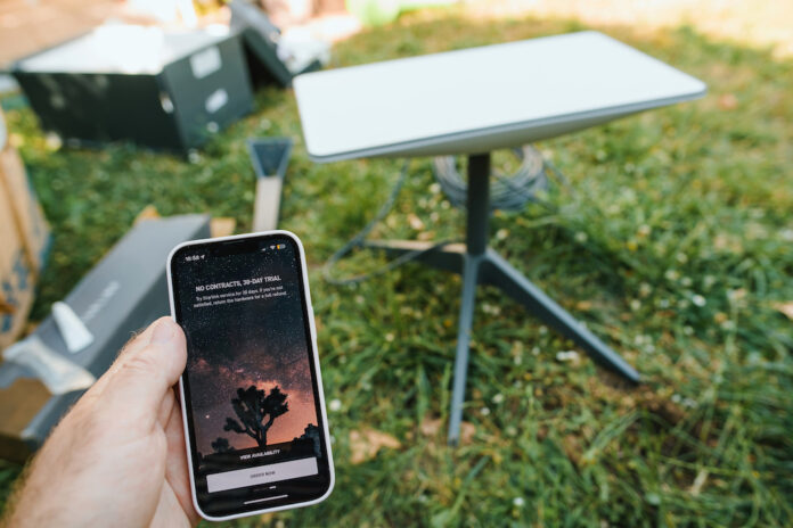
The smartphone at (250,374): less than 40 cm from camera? Yes.
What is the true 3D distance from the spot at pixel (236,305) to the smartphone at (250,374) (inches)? 1.5 in.
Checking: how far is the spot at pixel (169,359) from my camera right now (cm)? 28.7 cm.
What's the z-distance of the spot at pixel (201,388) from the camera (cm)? 30.3 cm.
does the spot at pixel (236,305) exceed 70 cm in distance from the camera No.
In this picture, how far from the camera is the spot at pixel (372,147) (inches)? 14.0 in.
